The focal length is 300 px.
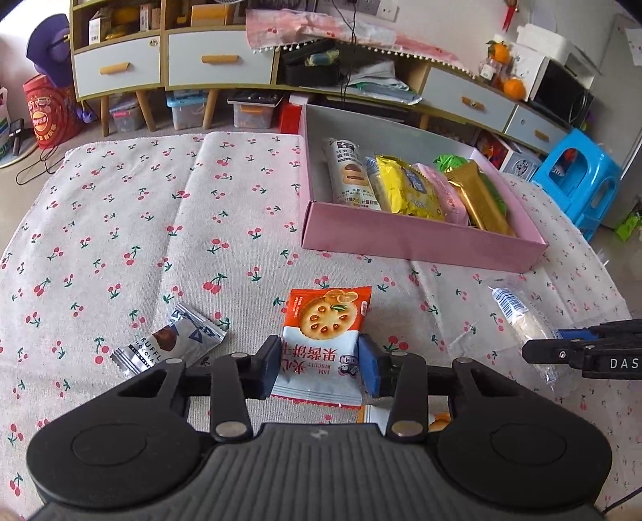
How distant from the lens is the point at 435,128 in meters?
1.214

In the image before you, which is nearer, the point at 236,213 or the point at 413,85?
the point at 236,213

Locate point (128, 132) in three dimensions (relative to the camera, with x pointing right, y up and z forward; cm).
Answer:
(-73.2, 53.9, 89.0)

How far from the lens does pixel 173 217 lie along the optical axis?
22.3cm

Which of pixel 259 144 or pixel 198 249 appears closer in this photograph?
pixel 198 249

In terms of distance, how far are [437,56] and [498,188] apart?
86.2 centimetres

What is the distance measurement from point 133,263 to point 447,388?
0.689ft

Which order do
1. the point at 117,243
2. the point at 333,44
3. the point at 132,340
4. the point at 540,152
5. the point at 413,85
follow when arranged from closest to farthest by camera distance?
1. the point at 132,340
2. the point at 117,243
3. the point at 333,44
4. the point at 413,85
5. the point at 540,152

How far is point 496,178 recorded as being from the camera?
0.315 metres

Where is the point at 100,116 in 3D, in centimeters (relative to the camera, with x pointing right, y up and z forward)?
(-86.5, 62.0, 82.7)

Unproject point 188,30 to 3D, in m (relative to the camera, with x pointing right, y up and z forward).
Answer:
(-0.402, 0.751, 0.631)

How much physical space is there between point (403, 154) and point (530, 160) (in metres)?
1.254

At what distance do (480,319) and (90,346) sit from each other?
286 millimetres

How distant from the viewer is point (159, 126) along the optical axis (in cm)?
92.8

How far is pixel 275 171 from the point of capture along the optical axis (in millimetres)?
284

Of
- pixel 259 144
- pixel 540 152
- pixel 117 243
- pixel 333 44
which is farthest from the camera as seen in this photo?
pixel 540 152

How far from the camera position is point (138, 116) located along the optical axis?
864 mm

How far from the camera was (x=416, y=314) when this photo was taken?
8.01 inches

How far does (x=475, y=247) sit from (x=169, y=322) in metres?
0.240

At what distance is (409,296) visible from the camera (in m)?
0.212

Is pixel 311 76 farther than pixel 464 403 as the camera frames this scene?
Yes

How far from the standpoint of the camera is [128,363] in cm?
13.0

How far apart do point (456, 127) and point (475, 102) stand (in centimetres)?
34.7
